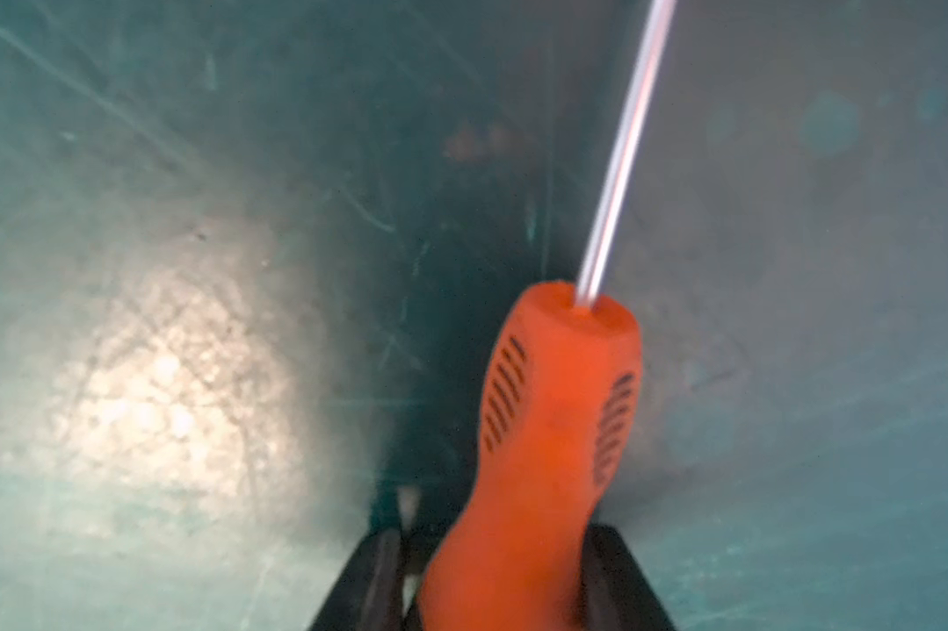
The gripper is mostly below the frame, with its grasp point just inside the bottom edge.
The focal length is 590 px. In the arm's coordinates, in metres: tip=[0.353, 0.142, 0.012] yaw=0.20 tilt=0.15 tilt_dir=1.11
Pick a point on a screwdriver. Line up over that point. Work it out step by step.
Screwdriver: at (494, 627)
Going straight down, the gripper lands at: (499, 575)
Error right in the picture ≈ -0.004 m
Error up in the picture ≈ 0.015 m (measured in the arm's xy plane; from this camera angle, the point appears below the landing spot)
Picture right, in the arm's axes = (cos(yaw), sin(yaw)) = (cos(0.20), sin(0.20)) = (0.980, 0.199)
Picture up, in the arm's axes = (-sin(yaw), cos(yaw)) = (-0.199, 0.980)
Move = error right × picture right + error up × picture up = -0.004 × (0.980, 0.199) + 0.015 × (-0.199, 0.980) = (-0.007, 0.014) m
Goal = tip + move = (0.353, 0.142) + (-0.007, 0.014) = (0.346, 0.156) m
Distance to move = √((-0.007)² + 0.014²) = 0.016 m
Lined up already (within 0.02 m)? 0.016 < 0.02, so yes
